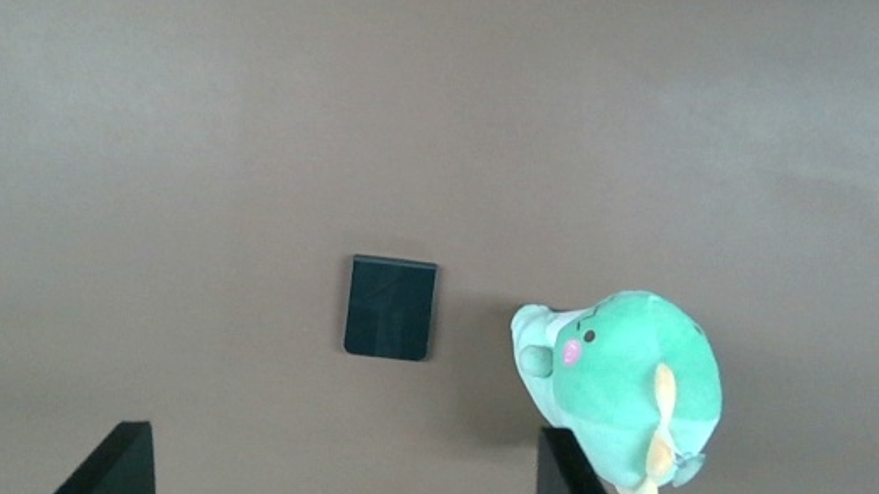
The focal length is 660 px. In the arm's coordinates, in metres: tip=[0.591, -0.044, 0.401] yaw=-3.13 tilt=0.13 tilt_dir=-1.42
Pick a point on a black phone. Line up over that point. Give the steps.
Black phone: at (391, 307)
Spot straight below the gripper: (386, 277)
Error right in the picture ≈ 0.004 m
Error up in the picture ≈ -0.025 m
Picture right, in the arm's axes = (cos(yaw), sin(yaw)) = (cos(-3.13), sin(-3.13)) = (-1.000, -0.012)
Picture up, in the arm's axes = (-sin(yaw), cos(yaw)) = (0.012, -1.000)
Move = error right × picture right + error up × picture up = 0.004 × (-1.000, -0.012) + (-0.025) × (0.012, -1.000) = (-0.004, 0.025) m
New position = tip + move = (0.591, -0.044) + (-0.004, 0.025) = (0.587, -0.019) m
Distance to move = √((-0.004)² + 0.025²) = 0.025 m
Already lined up (within 0.02 m)? 0.025 ≥ 0.02, so no
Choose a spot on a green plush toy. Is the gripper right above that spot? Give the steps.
Green plush toy: at (624, 388)
Spot straight below the gripper: (386, 277)
Error right in the picture ≈ 0.146 m
Error up in the picture ≈ -0.051 m
Picture right, in the arm's axes = (cos(yaw), sin(yaw)) = (cos(-3.13), sin(-3.13)) = (-1.000, -0.012)
Picture up, in the arm's axes = (-sin(yaw), cos(yaw)) = (0.012, -1.000)
Move = error right × picture right + error up × picture up = 0.146 × (-1.000, -0.012) + (-0.051) × (0.012, -1.000) = (-0.147, 0.049) m
New position = tip + move = (0.591, -0.044) + (-0.147, 0.049) = (0.444, 0.005) m
Distance to move = √((-0.147)² + 0.049²) = 0.155 m
Lined up (within 0.02 m)? 0.155 ≥ 0.02, so no
